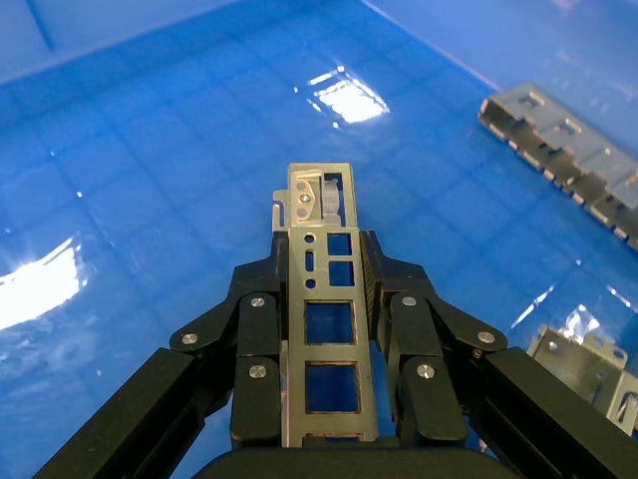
Tell me the depth offset from the spot at pixel (5, 393) to the spot at pixel (359, 144). I need it in cm. -> 8.8
what depth is the spot at pixel (512, 284) at
I need it in cm. -> 21.0
distance from camera to the spot at pixel (263, 171) (cm)? -> 23.8
Length of the straight line joining the spot at pixel (359, 144) and the spot at pixel (512, 284) (cm)? -> 11.2
Figure out whether the spot at pixel (528, 276) or the spot at pixel (42, 357) is nearer the camera. -> spot at pixel (42, 357)
